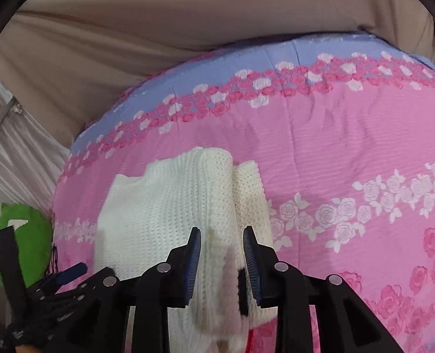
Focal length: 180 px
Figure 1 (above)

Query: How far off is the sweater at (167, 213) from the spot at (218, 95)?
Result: Looks like 26.3 centimeters.
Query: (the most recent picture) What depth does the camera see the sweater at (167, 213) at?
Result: About 18.1 centimeters from the camera.
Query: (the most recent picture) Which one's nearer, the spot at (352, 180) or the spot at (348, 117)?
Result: The spot at (352, 180), it seems.
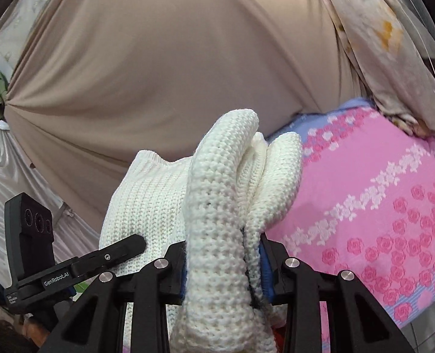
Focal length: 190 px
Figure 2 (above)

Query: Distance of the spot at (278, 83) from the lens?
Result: Somewhere near 55.9 centimeters.
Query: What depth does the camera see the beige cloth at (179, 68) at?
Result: 52.4 centimeters or so.
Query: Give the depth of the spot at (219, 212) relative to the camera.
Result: It's 9.1 centimeters away.
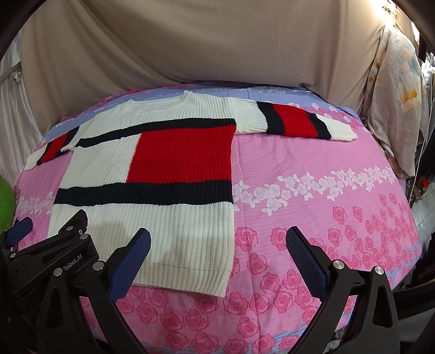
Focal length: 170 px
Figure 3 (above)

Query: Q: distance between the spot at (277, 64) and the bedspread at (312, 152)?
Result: Straight line: 35.1 centimeters.
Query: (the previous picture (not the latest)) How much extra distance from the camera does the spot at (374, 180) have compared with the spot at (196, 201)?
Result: My estimate is 23.2 centimeters.
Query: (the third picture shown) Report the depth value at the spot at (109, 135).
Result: It's roughly 38.4 centimeters from the lens.
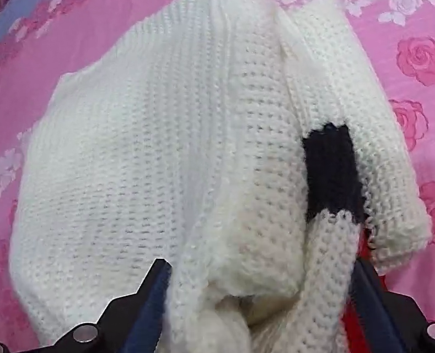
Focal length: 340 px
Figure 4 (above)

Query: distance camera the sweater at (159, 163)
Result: Around 15.7 centimeters.
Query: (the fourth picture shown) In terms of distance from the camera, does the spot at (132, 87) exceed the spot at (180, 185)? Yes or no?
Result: yes
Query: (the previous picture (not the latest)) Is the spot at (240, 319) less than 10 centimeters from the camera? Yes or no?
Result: no
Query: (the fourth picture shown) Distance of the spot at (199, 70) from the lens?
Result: Close to 16.2 centimeters.
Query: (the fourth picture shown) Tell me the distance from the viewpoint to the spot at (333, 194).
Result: I'd estimate 12.3 centimeters.
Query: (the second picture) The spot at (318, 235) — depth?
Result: It's 35.0 centimeters away.
